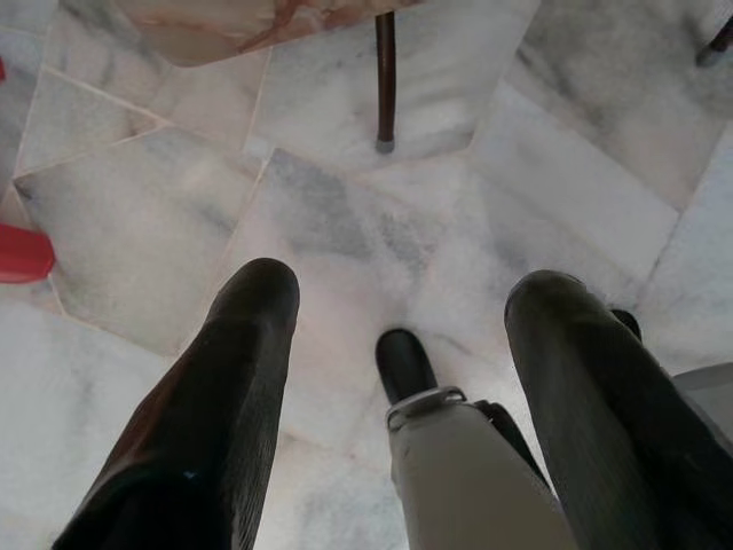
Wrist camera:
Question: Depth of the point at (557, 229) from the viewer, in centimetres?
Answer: 65.5

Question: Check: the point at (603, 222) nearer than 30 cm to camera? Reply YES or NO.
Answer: NO

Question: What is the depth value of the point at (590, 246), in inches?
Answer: 25.8

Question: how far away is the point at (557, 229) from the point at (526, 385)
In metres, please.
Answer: 0.611

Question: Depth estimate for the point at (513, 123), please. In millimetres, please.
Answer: 658

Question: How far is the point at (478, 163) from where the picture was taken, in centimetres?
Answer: 65.7

